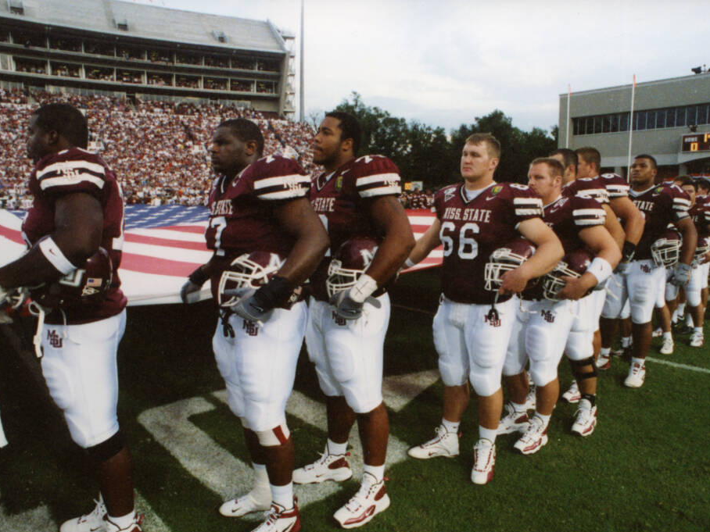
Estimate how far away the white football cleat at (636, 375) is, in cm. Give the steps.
Opposite edges: (634, 362), (634, 388)
True size ≈ 21.8 cm
Size in the image = 388 - 362 = 26 px
Focal length ≈ 530 px
Depth = focal length * true size / size in the image = 530 * 21.8 / 26 = 444.4 cm
